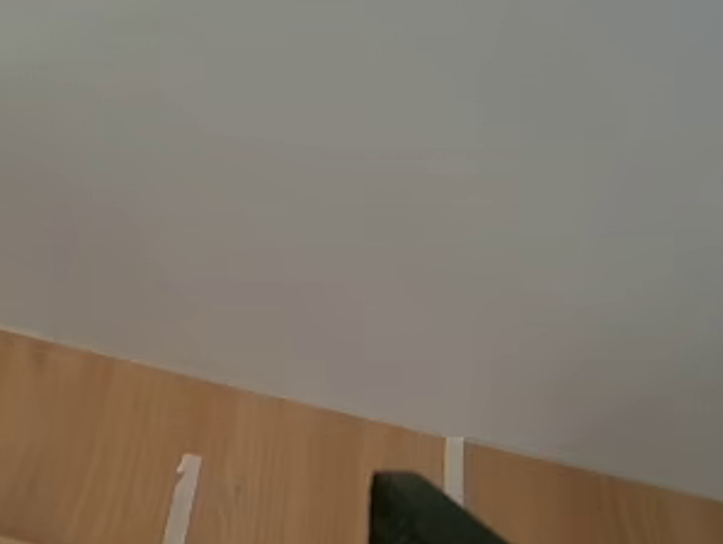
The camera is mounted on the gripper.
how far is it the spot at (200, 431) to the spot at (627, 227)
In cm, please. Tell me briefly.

They're about 27.5 cm apart.

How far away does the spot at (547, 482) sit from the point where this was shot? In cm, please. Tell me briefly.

Roughly 62.6 cm.

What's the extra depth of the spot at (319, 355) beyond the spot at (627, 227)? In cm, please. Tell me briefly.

The gap is 9.3 cm.

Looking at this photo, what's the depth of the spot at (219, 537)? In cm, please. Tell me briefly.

Estimated at 53.6 cm.

